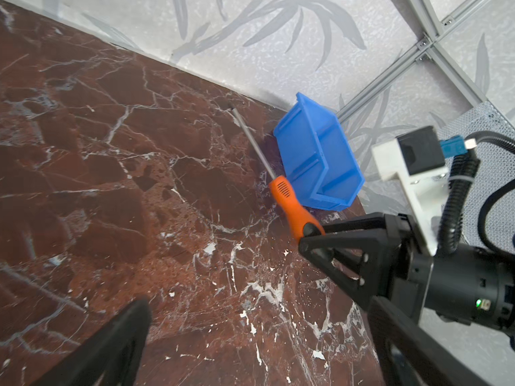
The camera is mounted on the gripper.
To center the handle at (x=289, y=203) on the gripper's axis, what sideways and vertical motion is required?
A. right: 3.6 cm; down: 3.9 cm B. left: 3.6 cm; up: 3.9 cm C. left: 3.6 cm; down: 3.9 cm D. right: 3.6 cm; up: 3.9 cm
A.
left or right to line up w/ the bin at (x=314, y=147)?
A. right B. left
A.
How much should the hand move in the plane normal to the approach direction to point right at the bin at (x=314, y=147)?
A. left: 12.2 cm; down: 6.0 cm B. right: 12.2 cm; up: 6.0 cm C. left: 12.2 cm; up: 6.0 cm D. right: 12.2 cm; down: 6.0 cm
D.
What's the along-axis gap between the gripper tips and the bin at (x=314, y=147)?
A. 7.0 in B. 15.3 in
B.
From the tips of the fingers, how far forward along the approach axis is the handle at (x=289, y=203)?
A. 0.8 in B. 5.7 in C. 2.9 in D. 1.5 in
B.
